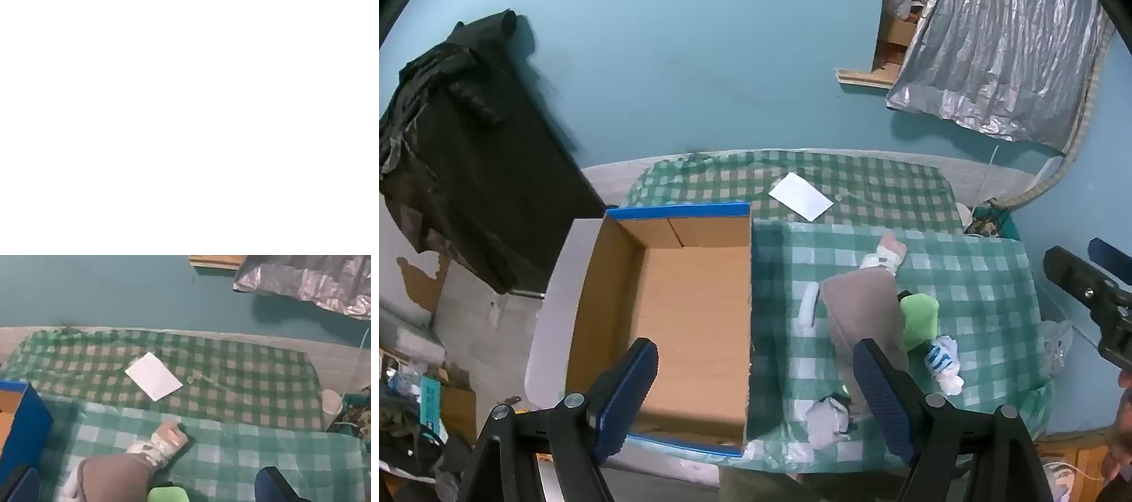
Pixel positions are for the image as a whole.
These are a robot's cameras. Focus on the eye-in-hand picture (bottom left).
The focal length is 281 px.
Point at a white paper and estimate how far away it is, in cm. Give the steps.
Location: (154, 376)
Endpoints: (141, 389), (165, 366)
Span in the image = √((165 - 141)² + (389 - 366)²) = 33 px
Actual span ≈ 11.7 cm
Distance = focal length · actual span / span in the image = 281 · 11.7 / 33 = 99.6 cm
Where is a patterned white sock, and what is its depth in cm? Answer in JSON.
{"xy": [163, 446], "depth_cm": 41.5}
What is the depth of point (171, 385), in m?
0.924
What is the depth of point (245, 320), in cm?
91.8
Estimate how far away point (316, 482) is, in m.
0.388
